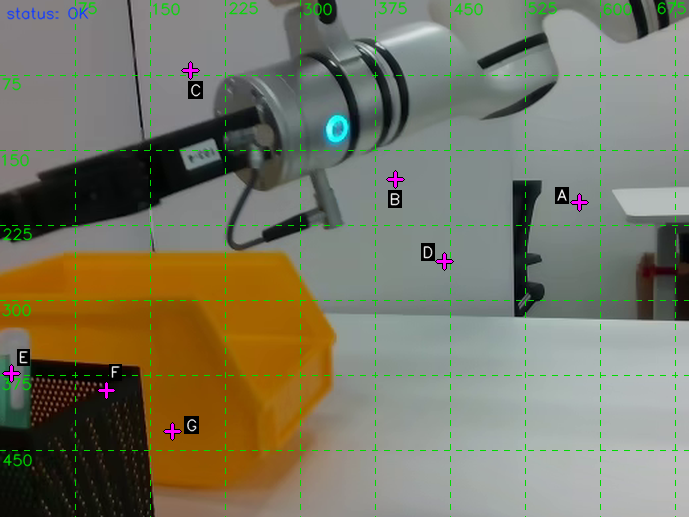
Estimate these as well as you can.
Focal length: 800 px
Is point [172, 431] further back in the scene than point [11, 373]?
Yes
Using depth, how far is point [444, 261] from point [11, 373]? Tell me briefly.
Measured in 3D, the distance from point [444, 261] to point [11, 373] is 23.5 in.
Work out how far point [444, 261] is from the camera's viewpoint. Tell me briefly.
The distance from the camera to point [444, 261] is 34.7 in.
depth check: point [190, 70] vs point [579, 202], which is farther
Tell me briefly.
Of point [190, 70] and point [579, 202], the one sitting further away is point [579, 202].
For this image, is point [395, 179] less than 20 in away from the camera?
No
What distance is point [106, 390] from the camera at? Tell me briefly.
The z-distance from the camera to point [106, 390] is 12.9 in.
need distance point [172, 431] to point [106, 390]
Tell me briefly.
Taking depth into account, point [172, 431] and point [106, 390] are 5.8 in apart.
